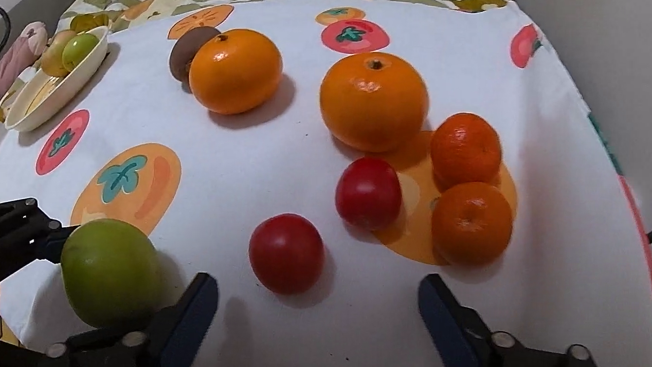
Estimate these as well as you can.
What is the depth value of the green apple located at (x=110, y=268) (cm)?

9

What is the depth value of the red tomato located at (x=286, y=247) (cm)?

11

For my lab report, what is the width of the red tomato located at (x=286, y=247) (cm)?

3

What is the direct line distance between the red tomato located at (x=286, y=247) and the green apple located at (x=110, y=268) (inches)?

3

